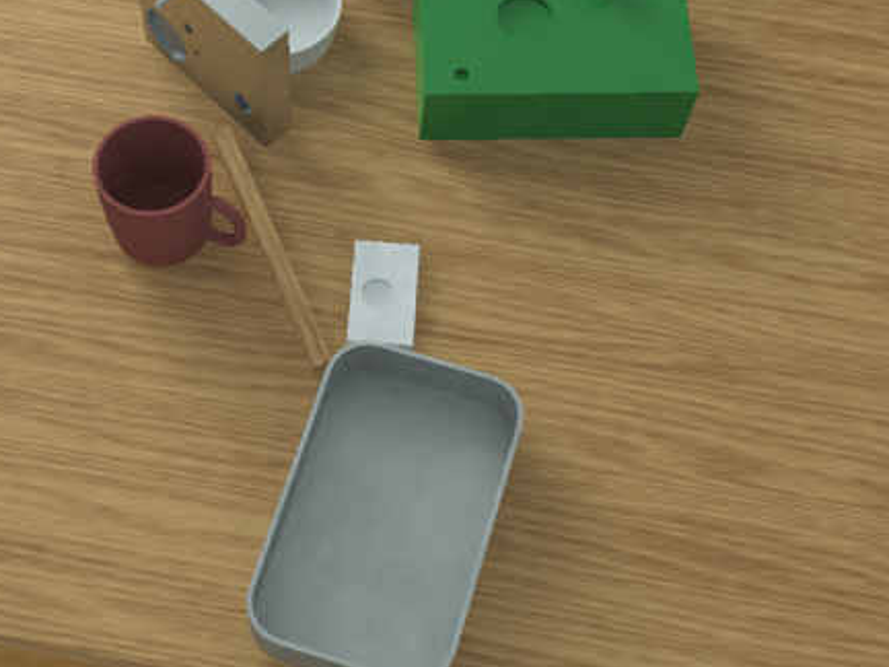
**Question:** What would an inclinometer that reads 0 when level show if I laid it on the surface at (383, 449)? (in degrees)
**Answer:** 0 degrees.

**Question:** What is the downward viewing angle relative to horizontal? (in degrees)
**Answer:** 63 degrees.

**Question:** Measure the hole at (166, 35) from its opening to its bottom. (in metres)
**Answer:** 0.007 m.

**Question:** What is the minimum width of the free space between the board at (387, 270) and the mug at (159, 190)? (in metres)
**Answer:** 0.086 m.

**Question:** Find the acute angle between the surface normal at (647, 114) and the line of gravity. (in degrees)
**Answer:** 90 degrees.

